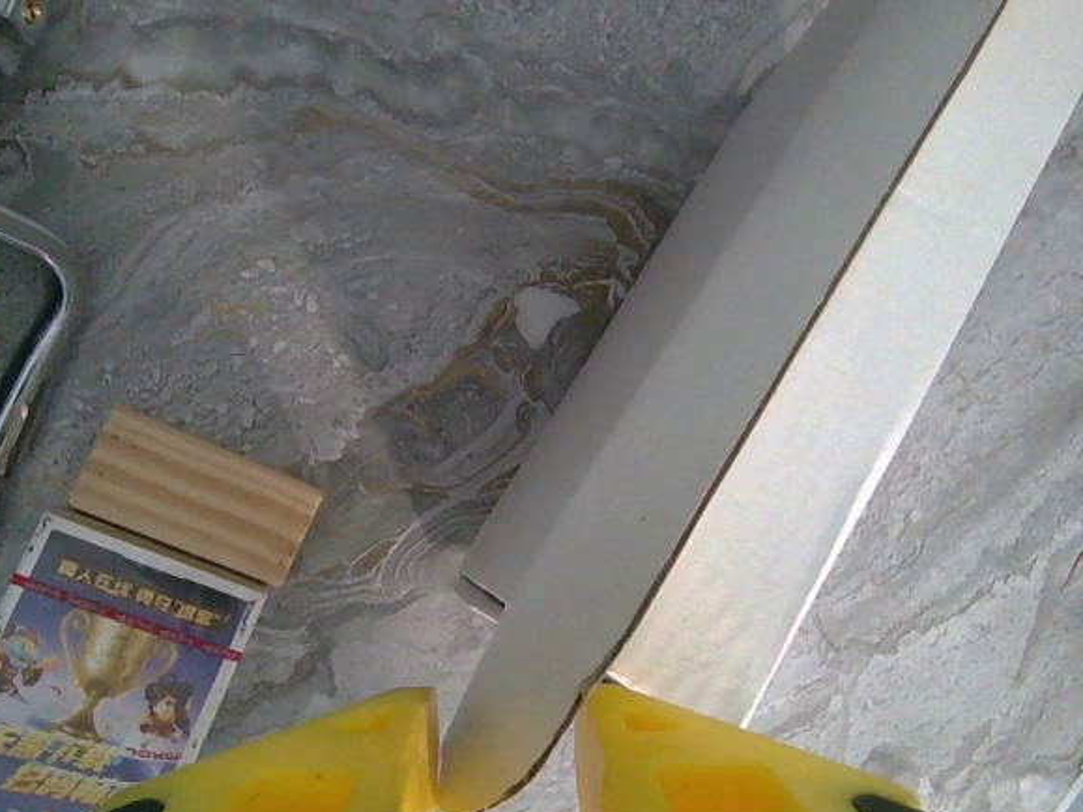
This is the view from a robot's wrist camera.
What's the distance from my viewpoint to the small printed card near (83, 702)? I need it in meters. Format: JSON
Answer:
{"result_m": 0.187}
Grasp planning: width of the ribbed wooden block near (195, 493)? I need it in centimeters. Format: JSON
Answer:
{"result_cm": 2.9}
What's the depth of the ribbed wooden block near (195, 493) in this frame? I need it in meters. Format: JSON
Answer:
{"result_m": 0.198}
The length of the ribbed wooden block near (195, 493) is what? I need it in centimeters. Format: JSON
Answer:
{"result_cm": 5.9}
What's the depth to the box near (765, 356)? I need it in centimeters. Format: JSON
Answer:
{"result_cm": 10.4}
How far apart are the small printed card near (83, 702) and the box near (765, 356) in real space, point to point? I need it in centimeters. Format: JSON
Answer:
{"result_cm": 18.4}
